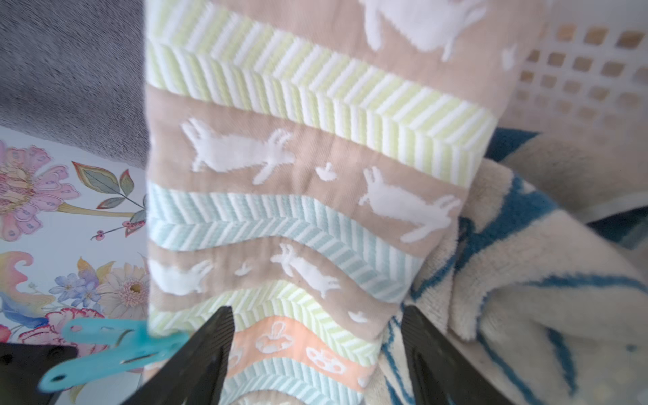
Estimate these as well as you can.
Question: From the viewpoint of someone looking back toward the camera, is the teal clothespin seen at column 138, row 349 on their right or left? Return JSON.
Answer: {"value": "right"}

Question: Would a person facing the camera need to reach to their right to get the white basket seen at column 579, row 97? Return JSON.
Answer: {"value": "no"}

